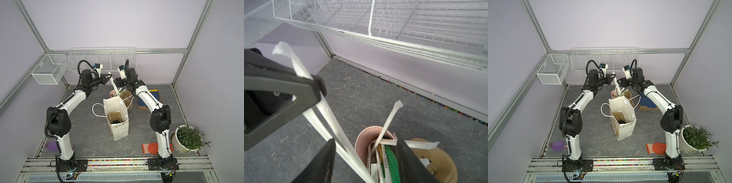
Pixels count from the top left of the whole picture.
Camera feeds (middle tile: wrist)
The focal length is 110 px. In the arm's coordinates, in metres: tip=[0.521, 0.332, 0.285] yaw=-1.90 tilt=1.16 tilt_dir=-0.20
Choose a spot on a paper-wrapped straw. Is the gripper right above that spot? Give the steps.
Paper-wrapped straw: at (300, 69)
Where the gripper would land: (383, 159)
Gap right in the picture: about -0.027 m
Gap up in the picture: about 0.033 m
Picture right, in the arm's axes = (cos(yaw), sin(yaw)) = (cos(-1.90), sin(-1.90)) = (-0.323, -0.946)
Picture up, in the arm's axes = (-sin(yaw), cos(yaw)) = (0.946, -0.323)
Move = gap right * picture right + gap up * picture up = -0.027 * (-0.323, -0.946) + 0.033 * (0.946, -0.323) = (0.040, 0.015) m
New position = tip + move = (0.521, 0.332) + (0.040, 0.015) = (0.561, 0.347) m
Distance to move = sqrt(0.040^2 + 0.015^2) = 0.043 m
Lined up (within 0.02 m)? 0.043 >= 0.02, so no
